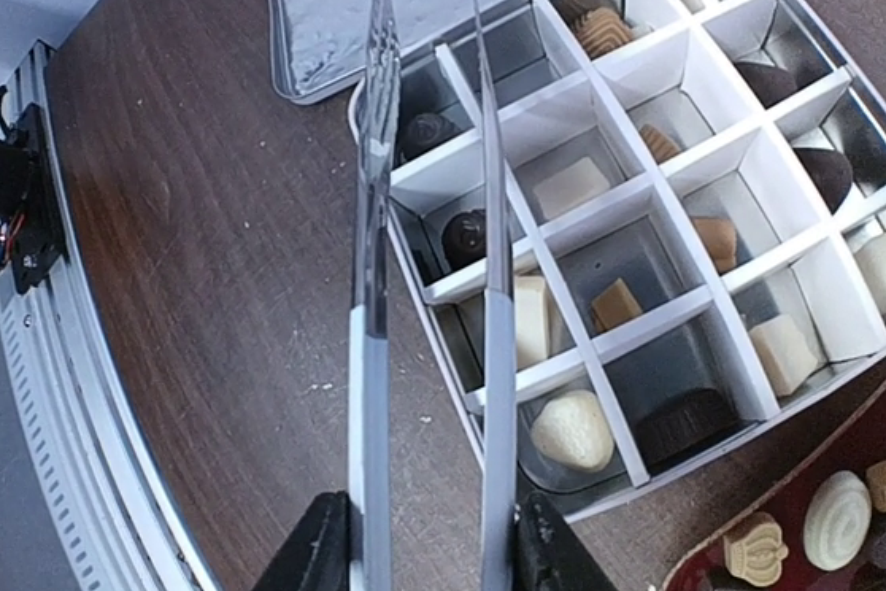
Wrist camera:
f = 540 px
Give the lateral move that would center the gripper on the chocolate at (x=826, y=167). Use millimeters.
Right 151 mm.
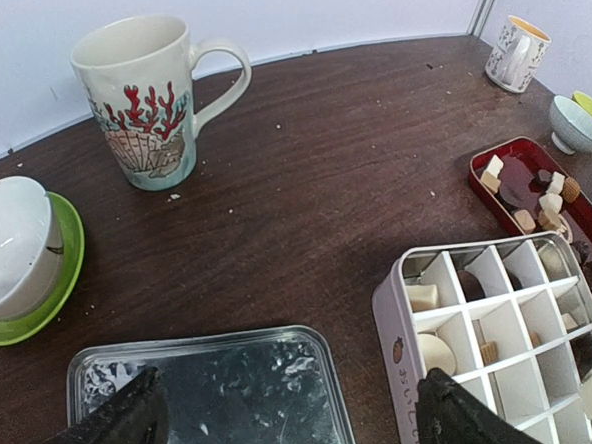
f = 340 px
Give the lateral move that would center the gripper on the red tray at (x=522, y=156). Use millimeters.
Right 310 mm.
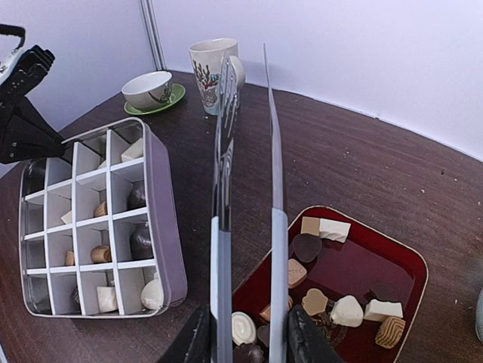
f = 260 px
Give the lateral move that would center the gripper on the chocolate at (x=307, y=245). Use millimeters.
Right 64 mm.
